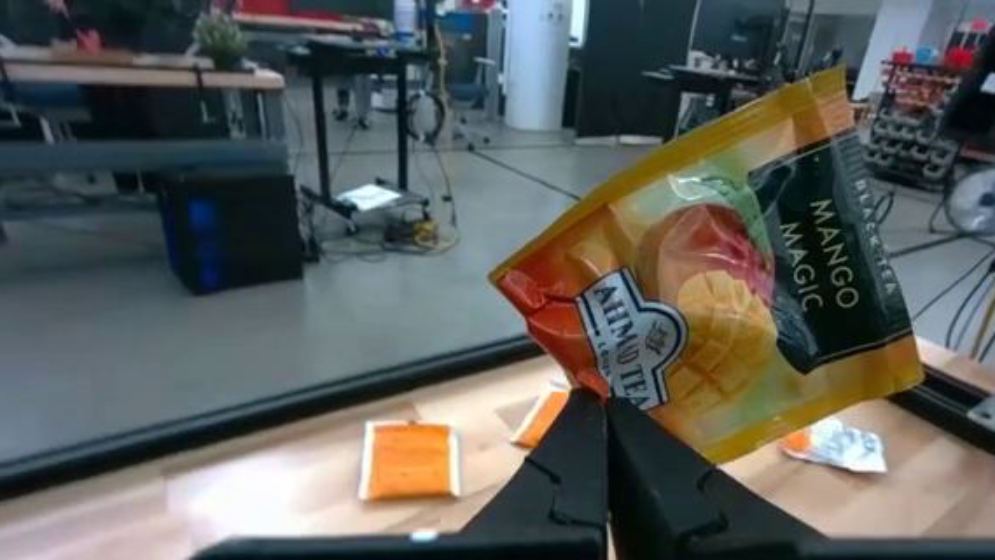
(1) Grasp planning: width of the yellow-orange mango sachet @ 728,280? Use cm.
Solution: ~7 centimetres
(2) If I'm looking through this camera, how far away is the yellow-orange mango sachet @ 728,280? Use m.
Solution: ~0.12 metres
